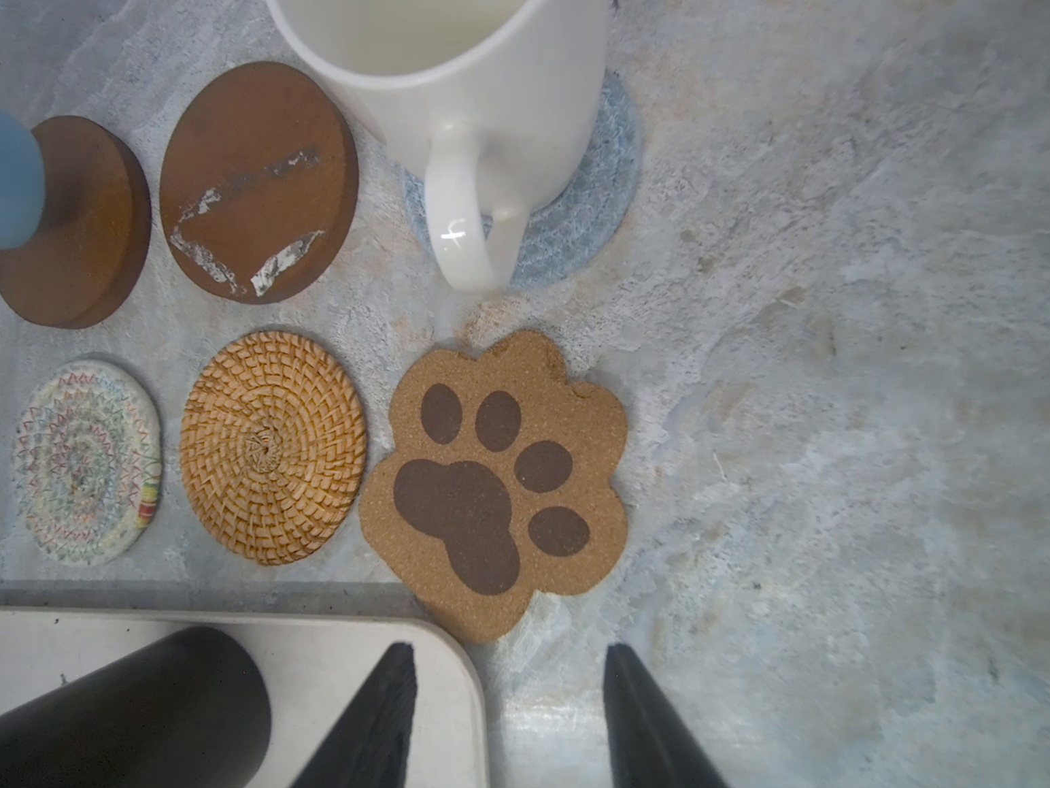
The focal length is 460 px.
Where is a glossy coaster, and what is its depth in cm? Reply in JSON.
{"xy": [260, 162], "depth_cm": 22.2}
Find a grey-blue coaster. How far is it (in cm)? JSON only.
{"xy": [572, 225], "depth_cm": 19.1}
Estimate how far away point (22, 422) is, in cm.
26.3
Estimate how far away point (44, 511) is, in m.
0.26
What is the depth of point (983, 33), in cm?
16.4
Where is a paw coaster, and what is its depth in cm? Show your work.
Position in the image: (491, 503)
Opposite edges: (405, 375), (595, 584)
Size in the image = √((595 - 405)² + (584 - 375)²) = 282 px
Physical size ≈ 11.7 cm
Distance from the camera = focal length × physical size / size in the image = 460 × 11.7 / 282 = 19.1 cm
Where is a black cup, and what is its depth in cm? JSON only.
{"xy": [151, 735], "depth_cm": 17.9}
